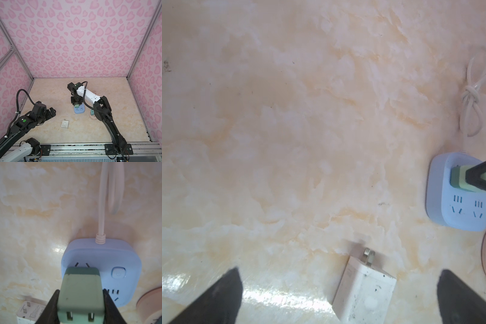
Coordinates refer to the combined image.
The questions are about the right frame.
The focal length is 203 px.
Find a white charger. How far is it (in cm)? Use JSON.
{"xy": [364, 295], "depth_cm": 21.3}
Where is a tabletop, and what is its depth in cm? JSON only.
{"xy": [244, 141], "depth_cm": 21.0}
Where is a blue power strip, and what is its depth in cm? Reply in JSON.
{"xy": [459, 214], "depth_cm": 27.4}
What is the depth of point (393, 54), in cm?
28.9
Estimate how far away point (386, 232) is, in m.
0.265
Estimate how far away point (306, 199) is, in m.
0.229
